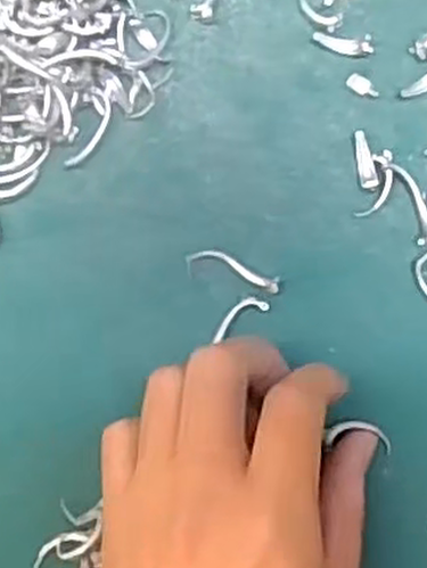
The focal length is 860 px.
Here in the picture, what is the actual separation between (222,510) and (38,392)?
0.092 m

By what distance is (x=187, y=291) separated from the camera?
0.287 metres

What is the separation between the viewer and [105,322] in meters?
0.287

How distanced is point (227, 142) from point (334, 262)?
56 mm

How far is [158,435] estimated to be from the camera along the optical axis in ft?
0.788

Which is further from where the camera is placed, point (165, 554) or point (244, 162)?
point (244, 162)

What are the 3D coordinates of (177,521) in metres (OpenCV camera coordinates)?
(-0.009, 0.061, 0.223)

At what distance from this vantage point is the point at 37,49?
0.280 metres

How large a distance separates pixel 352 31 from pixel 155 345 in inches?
5.09

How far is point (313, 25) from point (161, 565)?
186 millimetres

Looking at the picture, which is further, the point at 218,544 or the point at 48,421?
the point at 48,421

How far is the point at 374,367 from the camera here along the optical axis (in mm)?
285

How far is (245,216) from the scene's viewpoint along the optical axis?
0.291 meters

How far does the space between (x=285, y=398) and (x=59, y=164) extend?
116 mm

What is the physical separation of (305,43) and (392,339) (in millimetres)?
107

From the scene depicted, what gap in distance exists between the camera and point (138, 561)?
23.2cm

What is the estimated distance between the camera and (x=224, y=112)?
29.8cm

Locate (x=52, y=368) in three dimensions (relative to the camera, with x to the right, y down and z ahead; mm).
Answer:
(-53, 28, 285)

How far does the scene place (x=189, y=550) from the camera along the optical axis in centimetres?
21.9

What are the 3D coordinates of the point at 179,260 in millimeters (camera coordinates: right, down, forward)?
(-12, -8, 288)

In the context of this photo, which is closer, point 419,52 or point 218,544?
point 218,544
